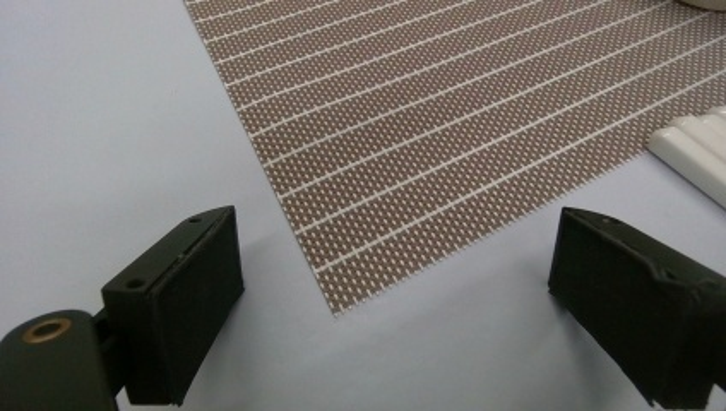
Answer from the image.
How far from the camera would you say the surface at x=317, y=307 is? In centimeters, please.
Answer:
Around 9.6 centimeters.
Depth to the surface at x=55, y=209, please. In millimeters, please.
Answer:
Around 108 millimeters.
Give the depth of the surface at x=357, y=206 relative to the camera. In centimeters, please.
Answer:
Around 10.9 centimeters.
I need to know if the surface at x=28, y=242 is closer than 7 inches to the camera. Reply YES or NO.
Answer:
YES.
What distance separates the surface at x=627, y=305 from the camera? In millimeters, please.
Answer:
Around 65 millimeters.
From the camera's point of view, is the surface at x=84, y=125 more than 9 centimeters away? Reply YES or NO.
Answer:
YES.
